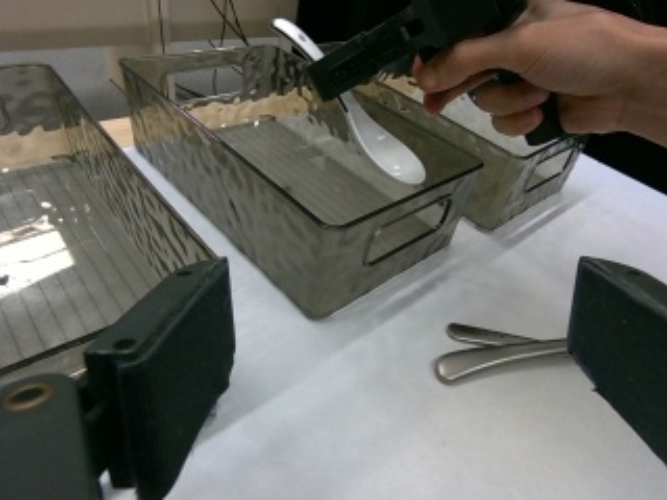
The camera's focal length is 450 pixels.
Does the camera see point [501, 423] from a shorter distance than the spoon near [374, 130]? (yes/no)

yes

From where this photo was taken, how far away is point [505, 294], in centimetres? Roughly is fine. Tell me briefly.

About 33 centimeters from the camera.

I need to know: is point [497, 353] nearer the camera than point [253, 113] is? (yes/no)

yes

